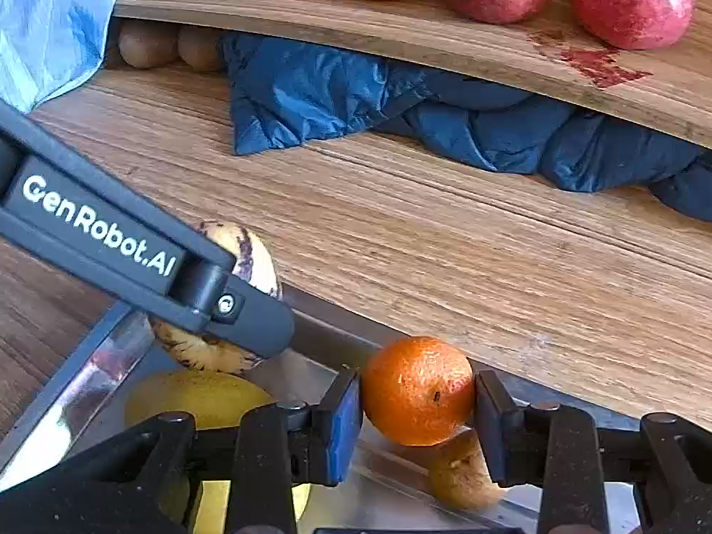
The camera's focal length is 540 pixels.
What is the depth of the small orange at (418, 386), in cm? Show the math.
Physical size ≈ 2.9 cm
Edge pixels: (418, 337), (418, 445)
Apparent size = 445 - 337 = 108 px
Depth = focal length × physical size / apparent size = 540 × 2.9 / 108 = 14.5 cm
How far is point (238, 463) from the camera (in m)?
0.07
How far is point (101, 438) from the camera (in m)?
0.18
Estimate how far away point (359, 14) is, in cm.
28.7
